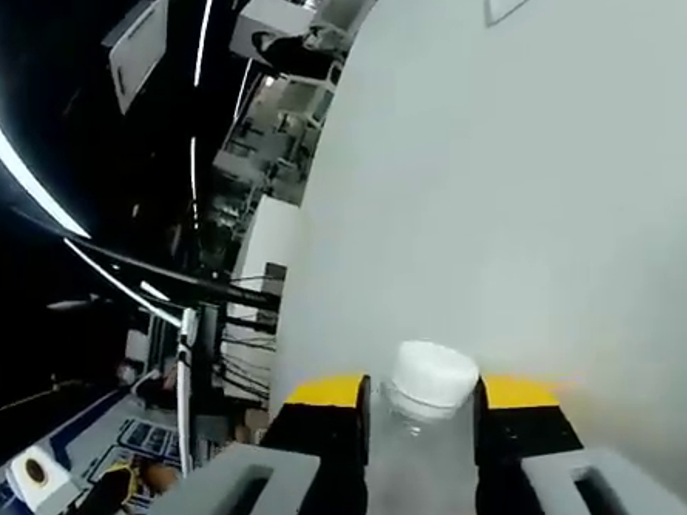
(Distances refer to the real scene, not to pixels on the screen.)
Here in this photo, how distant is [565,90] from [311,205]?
42.7cm

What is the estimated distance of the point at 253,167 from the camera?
16.307ft

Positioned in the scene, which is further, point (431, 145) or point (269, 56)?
point (269, 56)

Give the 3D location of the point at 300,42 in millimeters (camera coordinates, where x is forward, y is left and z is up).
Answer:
(2809, 559, 2158)

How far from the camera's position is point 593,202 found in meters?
0.087

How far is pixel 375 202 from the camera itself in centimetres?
26.5

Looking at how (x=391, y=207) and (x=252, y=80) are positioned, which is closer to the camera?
(x=391, y=207)

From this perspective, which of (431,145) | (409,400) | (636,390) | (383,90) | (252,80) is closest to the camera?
(636,390)

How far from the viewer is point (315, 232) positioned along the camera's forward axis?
0.429 metres

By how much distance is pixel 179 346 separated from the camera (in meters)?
0.416

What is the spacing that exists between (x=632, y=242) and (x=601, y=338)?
0.032m

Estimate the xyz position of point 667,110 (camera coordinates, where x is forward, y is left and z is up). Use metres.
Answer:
(0.058, -0.104, 0.048)

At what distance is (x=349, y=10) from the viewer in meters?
2.038

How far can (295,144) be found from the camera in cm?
443.7

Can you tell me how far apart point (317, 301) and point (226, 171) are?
520.7 cm

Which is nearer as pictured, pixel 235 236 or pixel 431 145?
pixel 431 145

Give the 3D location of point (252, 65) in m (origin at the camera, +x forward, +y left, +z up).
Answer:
(4.483, 1.635, 2.996)

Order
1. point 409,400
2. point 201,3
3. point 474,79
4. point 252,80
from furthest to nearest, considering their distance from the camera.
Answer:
point 252,80 > point 201,3 > point 474,79 > point 409,400

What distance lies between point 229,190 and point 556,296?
5.511 metres

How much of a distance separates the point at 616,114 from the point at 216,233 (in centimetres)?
546.8

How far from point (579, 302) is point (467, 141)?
0.116m

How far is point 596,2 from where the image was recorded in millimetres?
84

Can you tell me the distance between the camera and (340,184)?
382 millimetres
